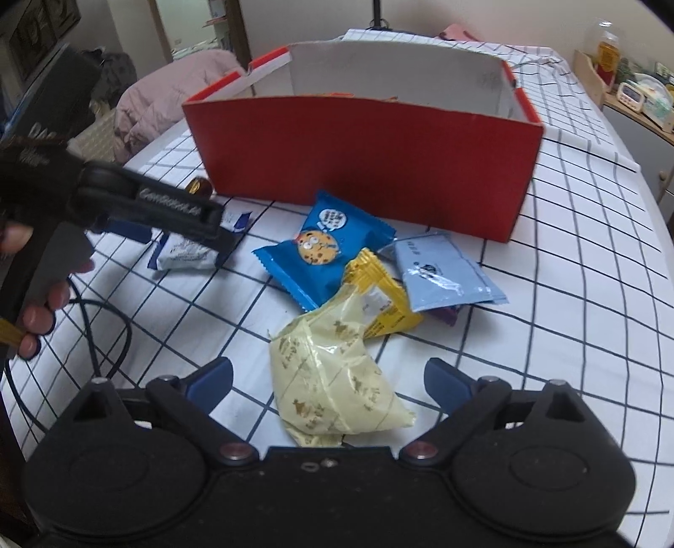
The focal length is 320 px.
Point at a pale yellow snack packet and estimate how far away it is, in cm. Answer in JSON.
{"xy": [331, 390], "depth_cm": 13.9}
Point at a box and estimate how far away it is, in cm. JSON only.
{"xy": [422, 134], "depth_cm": 17.4}
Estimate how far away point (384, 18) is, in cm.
77.0
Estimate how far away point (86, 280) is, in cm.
25.4
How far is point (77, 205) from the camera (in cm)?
11.4
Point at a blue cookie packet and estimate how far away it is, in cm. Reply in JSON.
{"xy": [310, 263], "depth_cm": 19.6}
